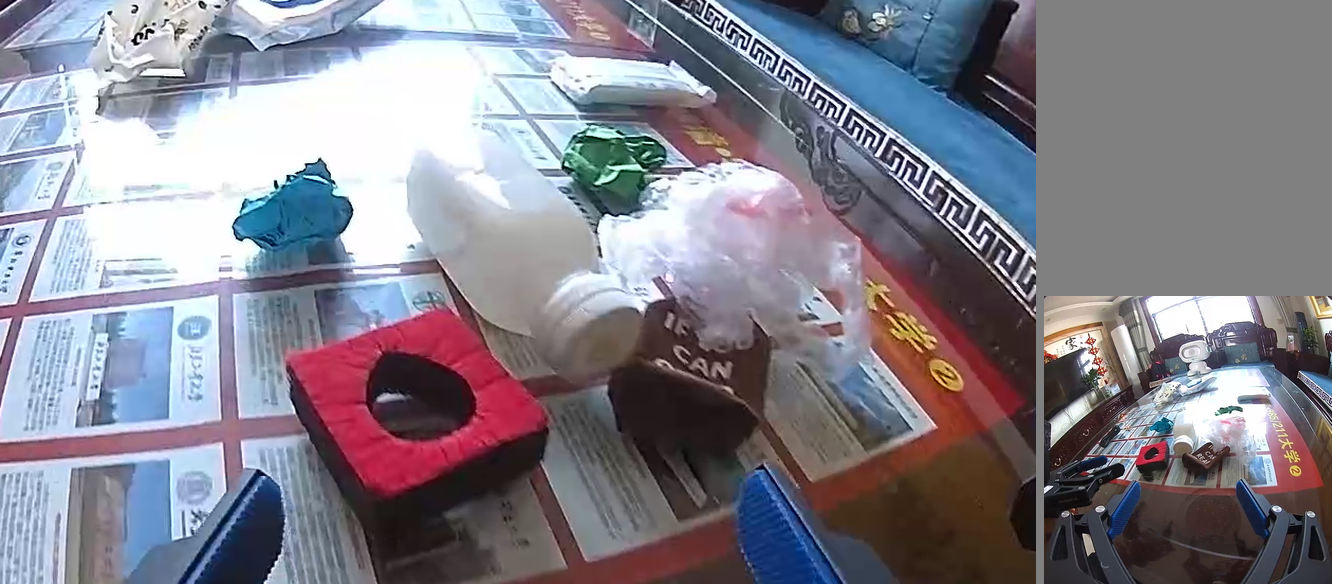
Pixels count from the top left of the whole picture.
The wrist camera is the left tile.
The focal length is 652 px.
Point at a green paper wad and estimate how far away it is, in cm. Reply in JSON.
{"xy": [615, 163], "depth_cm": 37.5}
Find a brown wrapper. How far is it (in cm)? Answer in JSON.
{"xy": [689, 380], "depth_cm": 23.3}
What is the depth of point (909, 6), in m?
1.298
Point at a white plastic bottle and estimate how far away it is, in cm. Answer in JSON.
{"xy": [510, 258], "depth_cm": 25.5}
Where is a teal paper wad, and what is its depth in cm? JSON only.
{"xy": [293, 220], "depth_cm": 28.3}
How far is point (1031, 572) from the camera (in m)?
0.208
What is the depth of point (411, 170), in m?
0.302
